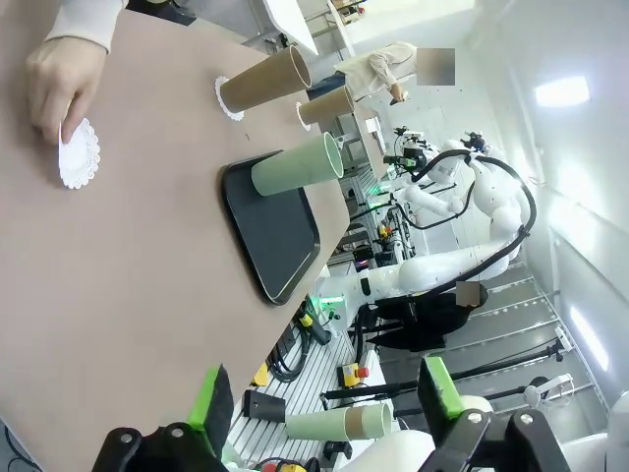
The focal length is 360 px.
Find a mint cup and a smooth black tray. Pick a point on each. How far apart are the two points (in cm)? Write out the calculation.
Mint cup: at (313, 162), depth ~ 60.4 cm
Smooth black tray: at (276, 228), depth ~ 70.2 cm
Offset across the image ~ 13.2 cm
Depth offset = 70.2 - 60.4 = 9.8 cm
Straight-line distance = sqrt(offset across the image**2 + depth offset**2) = sqrt(13.2**2 + 9.8**2) = 16.4 cm
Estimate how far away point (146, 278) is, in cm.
37.3
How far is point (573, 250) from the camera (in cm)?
319.8
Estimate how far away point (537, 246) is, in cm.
430.6
